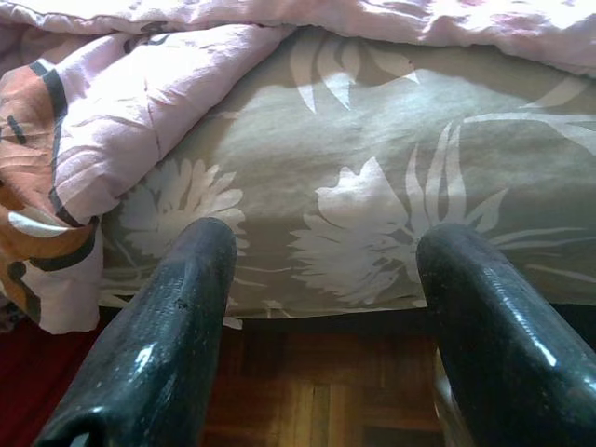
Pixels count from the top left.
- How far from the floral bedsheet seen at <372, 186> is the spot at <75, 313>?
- 23.3 centimetres.
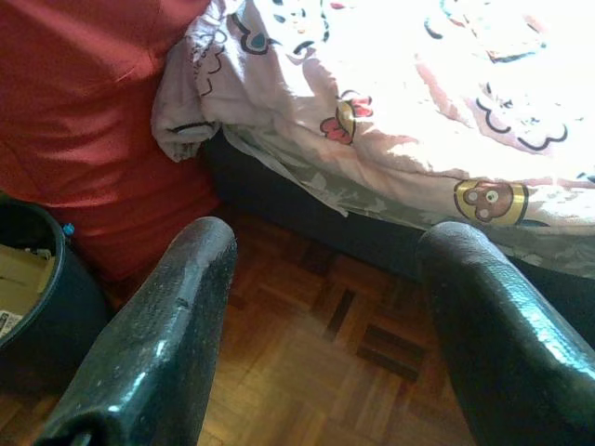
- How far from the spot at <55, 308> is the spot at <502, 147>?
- 67.6 centimetres.
